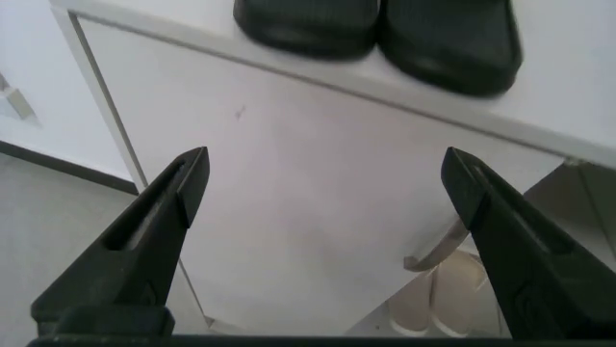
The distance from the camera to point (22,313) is 27.4 in.
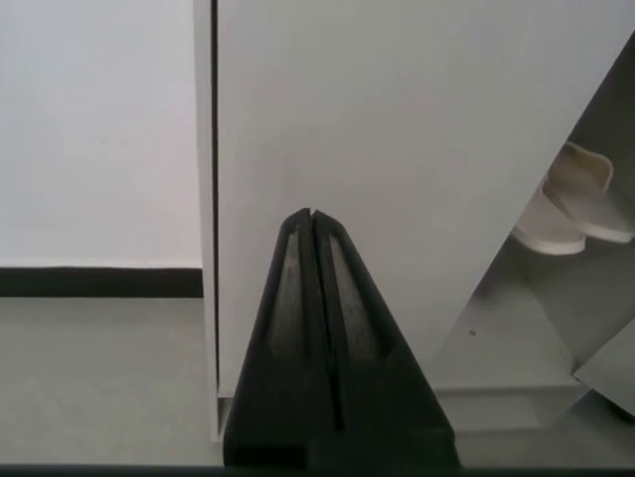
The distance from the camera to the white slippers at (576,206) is 17.6 in.
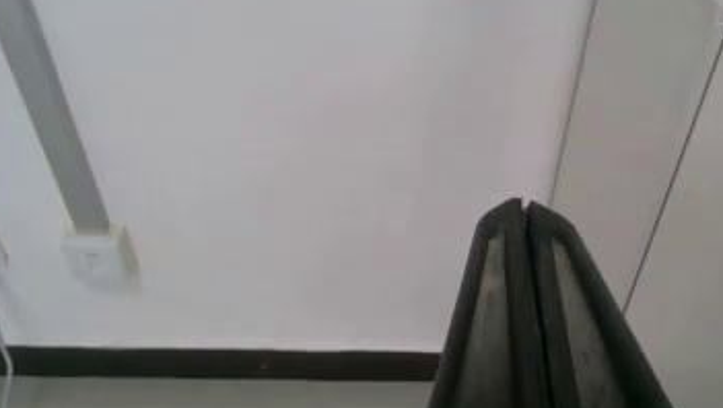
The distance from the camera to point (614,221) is 20.6 in.
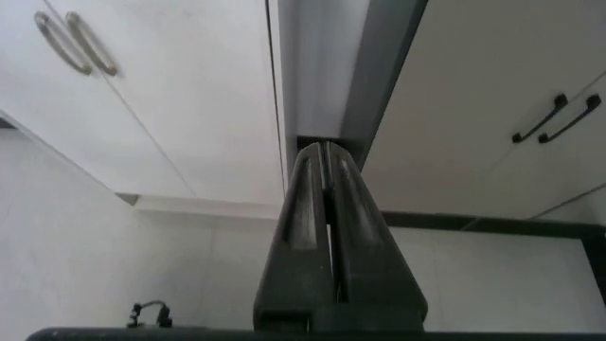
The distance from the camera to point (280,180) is 33.0 in.
